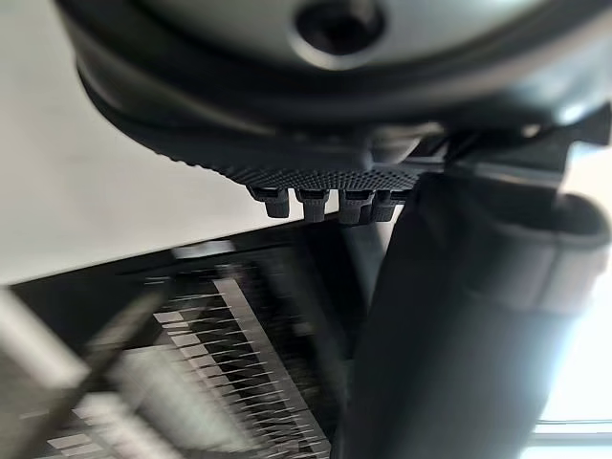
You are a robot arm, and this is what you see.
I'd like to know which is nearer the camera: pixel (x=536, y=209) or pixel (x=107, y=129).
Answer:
pixel (x=536, y=209)
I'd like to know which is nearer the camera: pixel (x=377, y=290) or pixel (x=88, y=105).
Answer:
pixel (x=377, y=290)
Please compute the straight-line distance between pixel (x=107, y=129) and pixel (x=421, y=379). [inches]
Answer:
12.2 inches
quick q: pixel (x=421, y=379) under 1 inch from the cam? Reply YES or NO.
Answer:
NO
